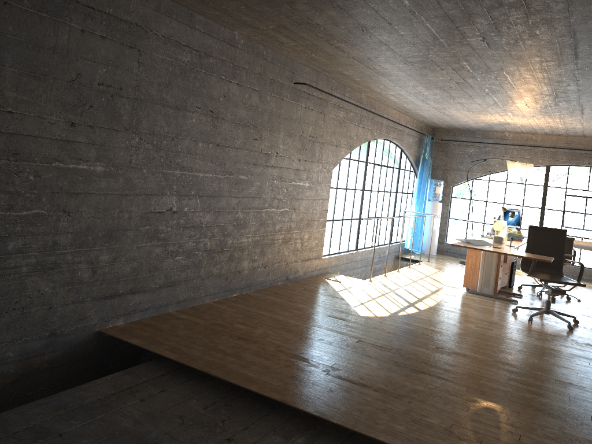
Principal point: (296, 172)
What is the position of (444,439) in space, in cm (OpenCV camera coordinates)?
(78, 140, 268)

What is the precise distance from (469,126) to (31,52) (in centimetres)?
800

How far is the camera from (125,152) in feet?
12.3

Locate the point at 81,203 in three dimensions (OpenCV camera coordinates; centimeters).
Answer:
(-146, 21, 347)

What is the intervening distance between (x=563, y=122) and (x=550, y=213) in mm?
14995

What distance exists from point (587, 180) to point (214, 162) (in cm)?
2008

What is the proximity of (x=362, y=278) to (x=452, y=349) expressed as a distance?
12.5 ft

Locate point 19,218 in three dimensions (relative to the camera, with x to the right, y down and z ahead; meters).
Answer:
(-1.68, 0.28, 3.10)

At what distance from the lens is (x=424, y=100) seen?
7238mm

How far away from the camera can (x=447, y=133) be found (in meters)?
10.3

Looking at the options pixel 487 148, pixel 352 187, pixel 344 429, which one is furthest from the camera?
pixel 352 187

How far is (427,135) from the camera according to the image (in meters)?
9.71

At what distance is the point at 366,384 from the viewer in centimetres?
328

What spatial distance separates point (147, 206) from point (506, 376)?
298 cm

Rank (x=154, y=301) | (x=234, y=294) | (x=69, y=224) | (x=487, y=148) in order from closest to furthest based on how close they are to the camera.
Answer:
(x=69, y=224) < (x=154, y=301) < (x=234, y=294) < (x=487, y=148)

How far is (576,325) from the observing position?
558 centimetres

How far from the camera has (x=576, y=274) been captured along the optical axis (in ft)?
29.6

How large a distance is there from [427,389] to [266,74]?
3.26 metres

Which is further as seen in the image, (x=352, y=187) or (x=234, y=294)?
(x=352, y=187)

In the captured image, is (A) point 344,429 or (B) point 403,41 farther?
(B) point 403,41

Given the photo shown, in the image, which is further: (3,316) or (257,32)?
(257,32)

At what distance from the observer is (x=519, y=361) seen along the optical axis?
4.11 metres

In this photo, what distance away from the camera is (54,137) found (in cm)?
324
